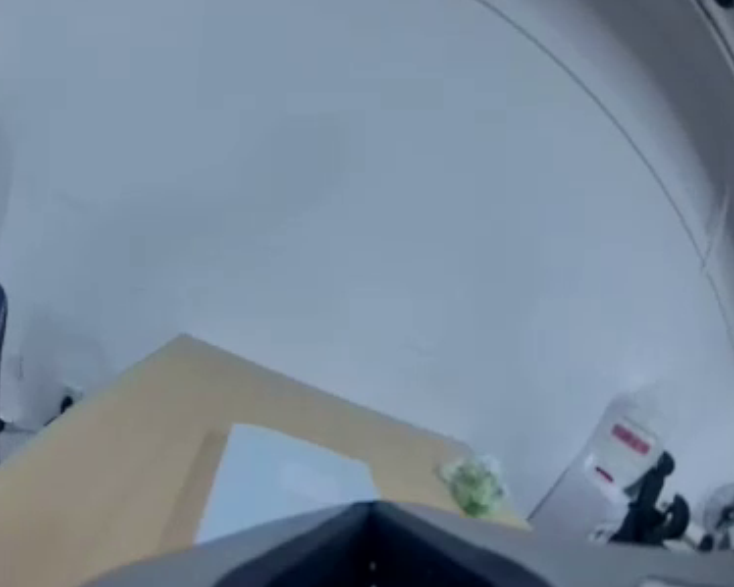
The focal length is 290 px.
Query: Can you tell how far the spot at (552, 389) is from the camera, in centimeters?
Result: About 104.6 centimeters.
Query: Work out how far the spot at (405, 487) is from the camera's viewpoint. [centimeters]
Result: About 57.1 centimeters from the camera.
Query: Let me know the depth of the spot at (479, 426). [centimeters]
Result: Maybe 97.7 centimeters.
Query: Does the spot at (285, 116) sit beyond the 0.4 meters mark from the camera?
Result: yes
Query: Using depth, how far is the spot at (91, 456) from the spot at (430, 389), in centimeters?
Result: approx 88.8 centimeters
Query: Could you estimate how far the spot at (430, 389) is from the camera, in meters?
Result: About 0.924 meters.
